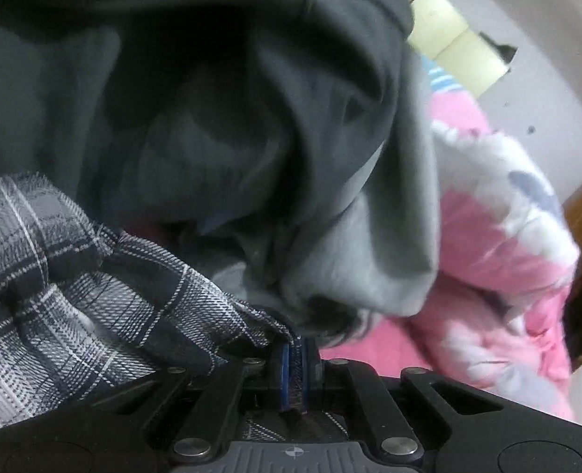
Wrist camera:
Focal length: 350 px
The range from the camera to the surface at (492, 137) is 0.36 m.
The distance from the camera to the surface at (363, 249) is 0.22 m.
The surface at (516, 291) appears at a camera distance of 0.44 m.
